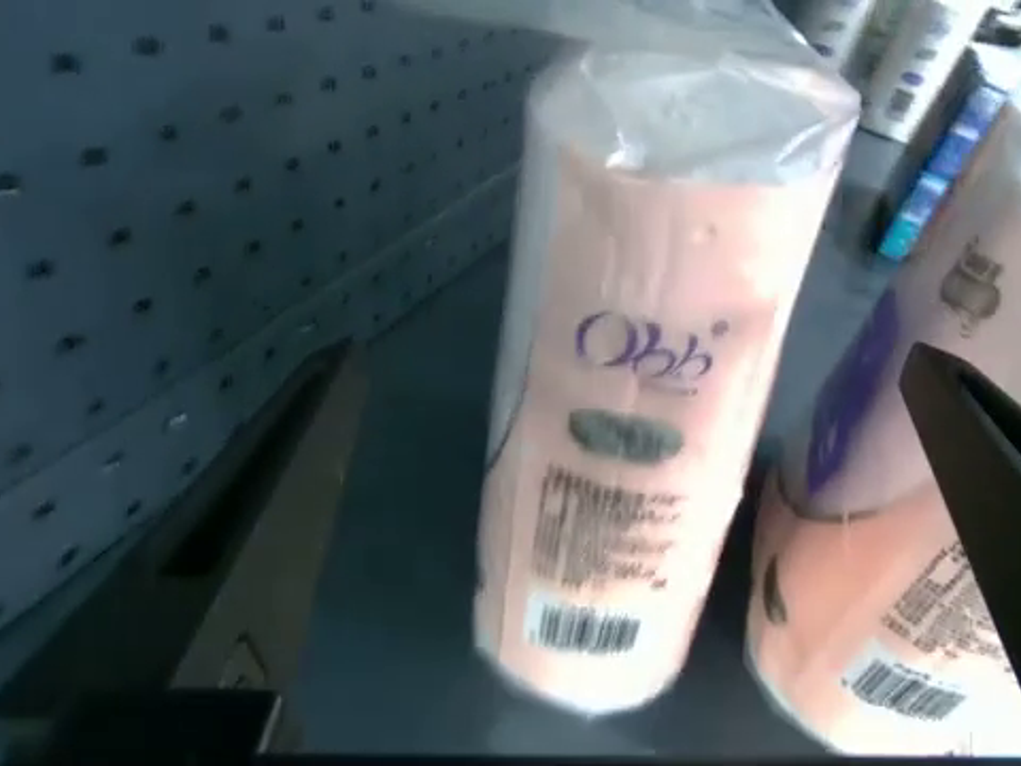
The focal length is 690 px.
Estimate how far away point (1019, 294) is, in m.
0.149
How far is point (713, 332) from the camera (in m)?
0.134
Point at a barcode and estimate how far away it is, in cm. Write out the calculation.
Position in the image: (892, 690)
Edge pixels: (858, 677), (953, 708)
Apparent size = √((953 − 858)² + (708 − 677)²) = 100 px
Actual size ≈ 2.8 cm
Depth = focal length × actual size ÷ apparent size = 690 × 2.8 ÷ 100 = 19.3 cm
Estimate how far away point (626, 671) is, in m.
0.215
